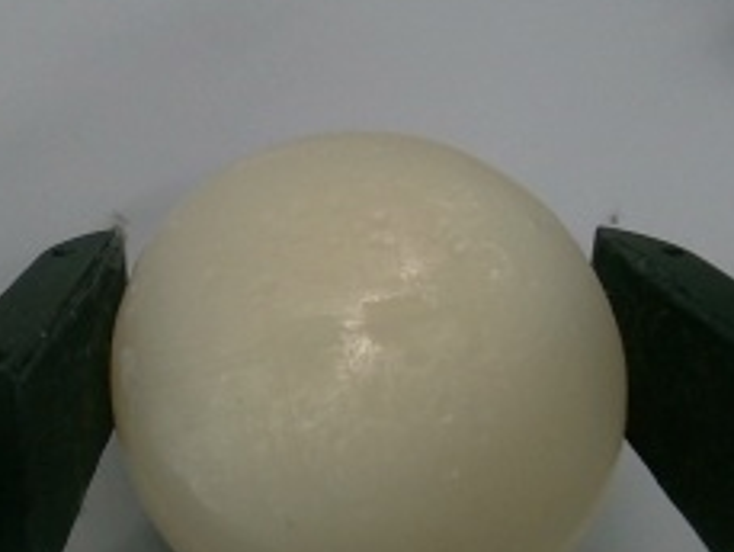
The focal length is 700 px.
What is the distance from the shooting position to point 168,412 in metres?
0.075

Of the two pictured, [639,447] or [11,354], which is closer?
[11,354]

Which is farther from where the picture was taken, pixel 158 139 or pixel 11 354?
pixel 158 139

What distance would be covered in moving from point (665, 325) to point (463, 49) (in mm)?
93

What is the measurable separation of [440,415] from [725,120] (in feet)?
0.404

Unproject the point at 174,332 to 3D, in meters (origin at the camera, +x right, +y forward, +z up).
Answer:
(-0.022, 0.078, -0.006)

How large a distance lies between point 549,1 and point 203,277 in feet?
0.418

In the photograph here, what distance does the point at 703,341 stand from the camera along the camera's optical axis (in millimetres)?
80

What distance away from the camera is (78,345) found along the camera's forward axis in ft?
0.247

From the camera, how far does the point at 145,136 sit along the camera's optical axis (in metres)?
0.136

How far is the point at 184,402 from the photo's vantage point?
0.075 m

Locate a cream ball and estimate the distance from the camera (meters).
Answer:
[370, 373], 0.074 meters

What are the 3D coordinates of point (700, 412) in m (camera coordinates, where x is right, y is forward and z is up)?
(0.036, 0.081, -0.015)

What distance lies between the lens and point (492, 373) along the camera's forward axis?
76 mm

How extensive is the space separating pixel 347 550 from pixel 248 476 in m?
0.012

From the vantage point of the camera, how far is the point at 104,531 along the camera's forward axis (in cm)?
10.5

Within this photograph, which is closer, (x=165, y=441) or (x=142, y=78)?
(x=165, y=441)

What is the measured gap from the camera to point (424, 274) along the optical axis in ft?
0.260
